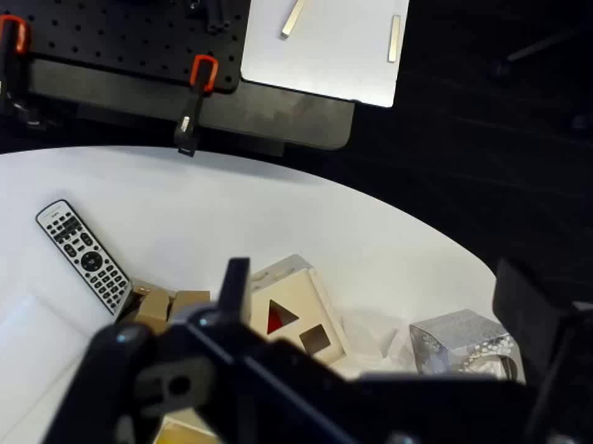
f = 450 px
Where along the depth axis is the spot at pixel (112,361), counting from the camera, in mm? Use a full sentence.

From the viewpoint of this photo, the spot at pixel (112,361) is 96 mm away.

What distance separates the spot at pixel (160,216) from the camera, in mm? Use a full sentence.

Seen from the camera, the spot at pixel (160,216) lies at a depth of 700 mm.

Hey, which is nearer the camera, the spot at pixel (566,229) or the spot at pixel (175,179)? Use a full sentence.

Weighing the spot at pixel (566,229) against the spot at pixel (175,179) for camera distance, the nearer is the spot at pixel (175,179).

